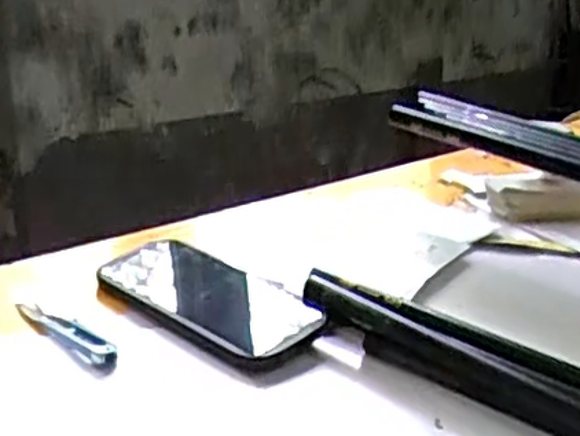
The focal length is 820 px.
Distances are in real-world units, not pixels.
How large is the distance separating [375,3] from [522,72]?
2.517ft

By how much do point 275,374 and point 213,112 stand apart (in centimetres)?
155.9

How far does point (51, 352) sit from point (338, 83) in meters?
1.867

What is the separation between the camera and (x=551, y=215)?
0.814 metres

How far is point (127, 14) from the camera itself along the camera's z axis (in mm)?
1645

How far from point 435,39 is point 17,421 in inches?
84.54

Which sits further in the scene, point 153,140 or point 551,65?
point 551,65

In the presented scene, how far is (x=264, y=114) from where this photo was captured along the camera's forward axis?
2.108 metres

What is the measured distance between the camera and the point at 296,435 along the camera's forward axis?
0.467m

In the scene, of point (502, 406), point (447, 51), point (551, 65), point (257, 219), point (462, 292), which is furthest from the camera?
point (551, 65)

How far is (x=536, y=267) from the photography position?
27.72 inches

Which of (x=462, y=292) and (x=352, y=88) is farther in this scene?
(x=352, y=88)

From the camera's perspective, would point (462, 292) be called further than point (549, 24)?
No

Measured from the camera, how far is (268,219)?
2.583ft

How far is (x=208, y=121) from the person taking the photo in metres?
2.040

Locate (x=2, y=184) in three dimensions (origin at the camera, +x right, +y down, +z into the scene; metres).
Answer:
(-0.578, -0.066, 1.676)

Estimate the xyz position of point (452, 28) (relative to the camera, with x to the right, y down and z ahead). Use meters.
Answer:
(0.484, -0.563, 2.440)

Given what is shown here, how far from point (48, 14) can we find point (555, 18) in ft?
5.559

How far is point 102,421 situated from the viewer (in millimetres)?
445

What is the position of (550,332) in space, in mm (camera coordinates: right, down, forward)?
(208, 91, 649)

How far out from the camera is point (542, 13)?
257.7 cm

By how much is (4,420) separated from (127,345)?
0.101 meters

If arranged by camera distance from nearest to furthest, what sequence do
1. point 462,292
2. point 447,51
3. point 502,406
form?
point 502,406 < point 462,292 < point 447,51
